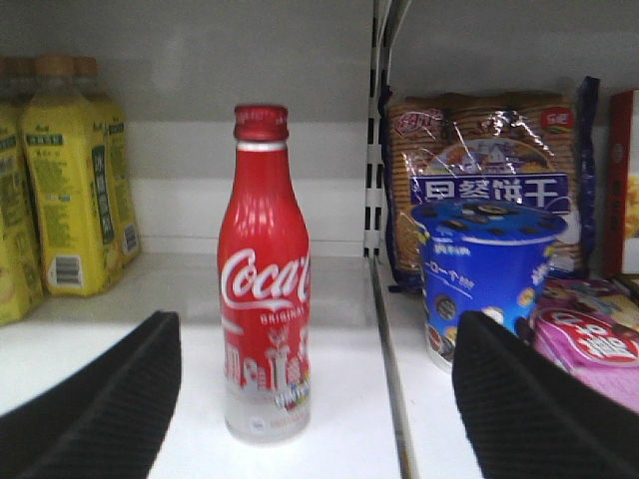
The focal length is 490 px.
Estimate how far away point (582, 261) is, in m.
0.454
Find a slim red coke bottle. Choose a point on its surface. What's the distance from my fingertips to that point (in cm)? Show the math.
Where the fingertips would meet: at (319, 346), depth ≈ 12.0 cm
Slim red coke bottle: at (263, 249), depth ≈ 25.1 cm
Forward = object depth - fingertip depth = 25.1 - 12.0 = 13.1 cm
Right of the fingertips ≈ -2.8 cm
Down from the fingertips ≈ -1.6 cm
Total distance = √(forward² + right² + down²) = √(13.1² + (-2.8)² + (-1.6)²) = 13.5 cm
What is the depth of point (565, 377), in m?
0.087
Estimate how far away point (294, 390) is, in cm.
27.8
